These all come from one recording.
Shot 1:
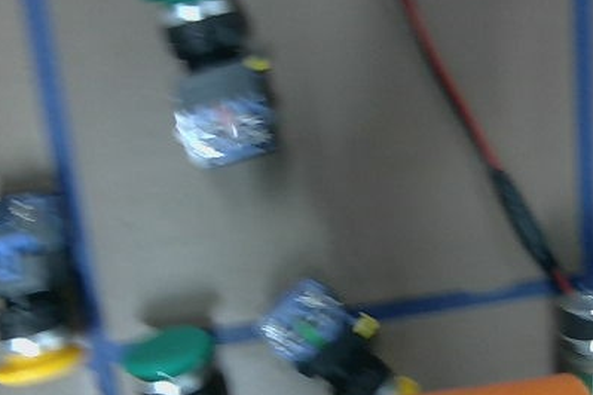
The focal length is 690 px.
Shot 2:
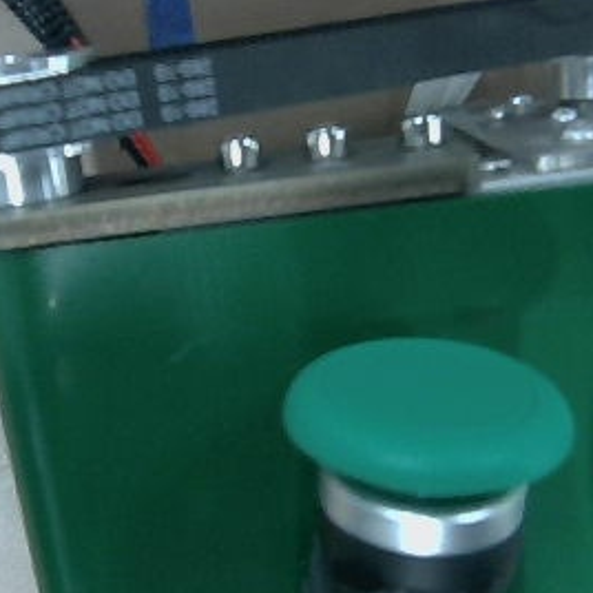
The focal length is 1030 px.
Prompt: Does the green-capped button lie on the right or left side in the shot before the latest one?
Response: left

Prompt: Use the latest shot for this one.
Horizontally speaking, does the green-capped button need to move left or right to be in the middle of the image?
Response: left

